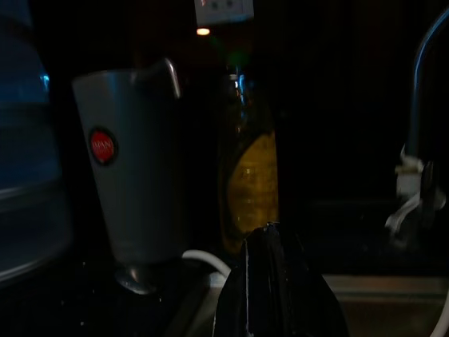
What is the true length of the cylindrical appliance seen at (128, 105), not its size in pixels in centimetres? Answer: Physically, the cylindrical appliance seen at (128, 105) is about 23.3 centimeters in length.
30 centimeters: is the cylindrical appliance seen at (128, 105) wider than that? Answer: no
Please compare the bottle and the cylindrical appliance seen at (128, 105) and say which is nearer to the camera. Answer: Checking the bottle against the cylindrical appliance seen at (128, 105), the one with less depth is the cylindrical appliance.
